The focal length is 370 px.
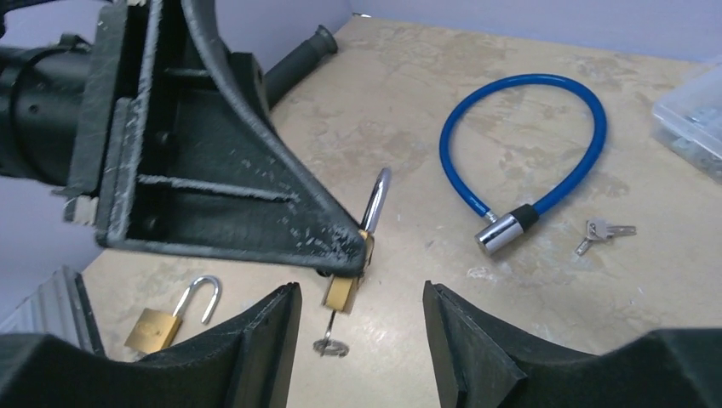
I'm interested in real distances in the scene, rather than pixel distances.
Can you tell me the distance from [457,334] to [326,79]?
0.634m

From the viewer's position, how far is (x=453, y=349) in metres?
0.101

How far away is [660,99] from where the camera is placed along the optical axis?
33.9 cm

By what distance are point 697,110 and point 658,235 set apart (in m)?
0.118

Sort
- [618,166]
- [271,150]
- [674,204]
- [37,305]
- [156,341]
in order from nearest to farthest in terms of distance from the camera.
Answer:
[271,150]
[674,204]
[618,166]
[156,341]
[37,305]

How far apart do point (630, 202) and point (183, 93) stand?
37.4cm

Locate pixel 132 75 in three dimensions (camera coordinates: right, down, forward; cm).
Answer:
(-8.5, -4.8, 13.2)

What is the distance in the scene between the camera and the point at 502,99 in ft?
1.550

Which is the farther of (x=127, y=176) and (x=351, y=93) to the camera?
(x=351, y=93)

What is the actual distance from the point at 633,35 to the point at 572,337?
0.358m

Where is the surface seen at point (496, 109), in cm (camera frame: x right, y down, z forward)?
(16.4, -12.6, 46.8)

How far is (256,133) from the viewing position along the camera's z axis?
0.131 meters

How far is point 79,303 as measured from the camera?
1.891 feet

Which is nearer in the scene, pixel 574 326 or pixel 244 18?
pixel 574 326

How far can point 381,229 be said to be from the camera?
431 mm

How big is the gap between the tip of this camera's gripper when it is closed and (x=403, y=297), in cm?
23.7

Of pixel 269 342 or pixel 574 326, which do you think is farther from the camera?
pixel 574 326

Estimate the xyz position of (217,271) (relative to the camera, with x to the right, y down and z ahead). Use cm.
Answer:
(-20.3, 8.6, 49.8)

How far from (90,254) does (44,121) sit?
0.658 metres

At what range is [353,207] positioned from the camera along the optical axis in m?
0.467

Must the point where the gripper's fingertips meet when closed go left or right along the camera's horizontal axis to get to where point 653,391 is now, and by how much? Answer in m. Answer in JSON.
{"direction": "right", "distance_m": 0.031}

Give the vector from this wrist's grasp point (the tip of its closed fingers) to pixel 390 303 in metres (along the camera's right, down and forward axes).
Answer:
(0.025, 0.061, 0.229)

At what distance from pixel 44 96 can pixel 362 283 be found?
31.4cm

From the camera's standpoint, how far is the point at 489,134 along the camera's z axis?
1.469 feet

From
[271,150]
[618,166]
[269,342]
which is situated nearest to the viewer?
[269,342]

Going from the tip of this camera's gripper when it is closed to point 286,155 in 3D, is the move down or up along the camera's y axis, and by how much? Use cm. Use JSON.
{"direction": "up", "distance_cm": 5.5}

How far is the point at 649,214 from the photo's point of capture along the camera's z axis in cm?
32.7
